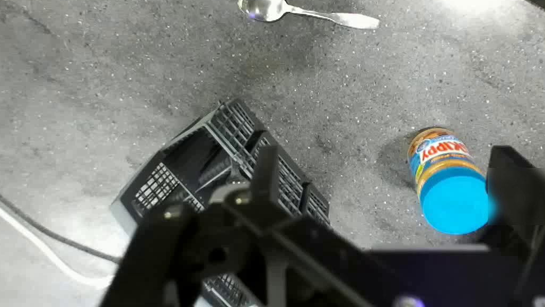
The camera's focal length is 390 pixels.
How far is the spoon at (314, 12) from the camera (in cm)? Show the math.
True span ~ 17.6 cm
Opposite edges: (238, 0), (378, 23)
Apparent span = sqrt((378 - 238)**2 + (23 - 0)**2) = 142 px
Distance = focal length * true span / apparent span = 390 * 17.6 / 142 = 48.3 cm
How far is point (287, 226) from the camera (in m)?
0.095
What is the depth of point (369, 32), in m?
0.482
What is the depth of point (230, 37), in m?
0.506
